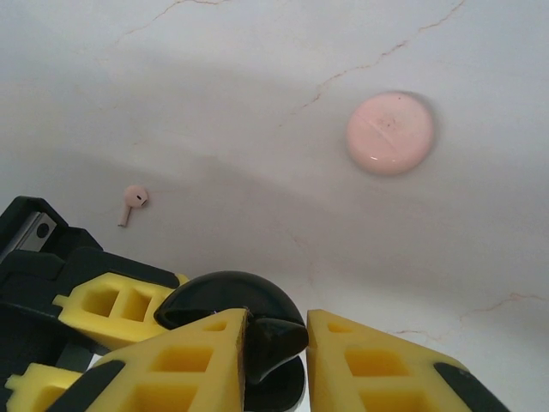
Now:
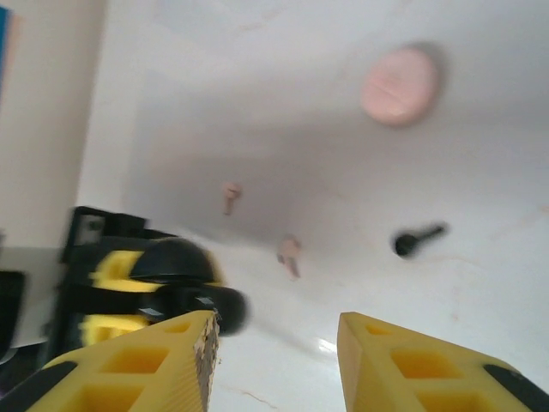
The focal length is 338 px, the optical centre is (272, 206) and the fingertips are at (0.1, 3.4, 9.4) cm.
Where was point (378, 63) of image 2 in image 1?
[374, 100]
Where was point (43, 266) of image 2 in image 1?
out of view
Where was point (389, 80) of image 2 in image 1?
[386, 123]
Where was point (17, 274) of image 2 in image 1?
out of view
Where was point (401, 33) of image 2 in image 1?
[392, 78]
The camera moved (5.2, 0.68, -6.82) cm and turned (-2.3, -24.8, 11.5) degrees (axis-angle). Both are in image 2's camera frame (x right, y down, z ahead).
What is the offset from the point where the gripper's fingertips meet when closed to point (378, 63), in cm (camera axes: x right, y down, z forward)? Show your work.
In image 1: (374, 100)
Lens distortion: small
With the camera's turn undone = (374, 100) rotated by (2.3, 24.8, -11.5) degrees = (539, 14)
Disparity in x = 539 - 378 = 161 px
Pixels from centre = 539 - 272 = 267 px
Depth = (focal length · move right - pixels from centre · move ahead) / disparity = (338 · 5.2 - 267 · (-6.82)) / 161 = (1757.6 - (-1820.94)) / 161 = 3578.54 / 161 = 22.2 cm
Right of the camera = (x - centre x) · depth / focal length = (378 - 272) · 22.2 / 338 = 7.0 cm
Down from the camera = (y - centre y) · depth / focal length = (63 - 206) · 22.2 / 338 = -9.4 cm
From the fingertips = (right, down, depth) - fingertips = (7.0, -9.4, 22.2) - (0.1, 3.4, 9.4) = (6.9, -12.8, 12.8) cm
Between the fingers? no
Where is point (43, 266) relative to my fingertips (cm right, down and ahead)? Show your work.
In image 1: out of view, so can't triangulate
Depth ≈ 18.1 cm
Right of the camera ≈ -12.4 cm
Down from the camera ≈ 3.3 cm
From the fingertips = (right, down, depth) - fingertips = (-12.4, 3.3, 18.1) - (0.1, 3.4, 9.4) = (-12.5, -0.1, 8.7) cm
Between the fingers? no
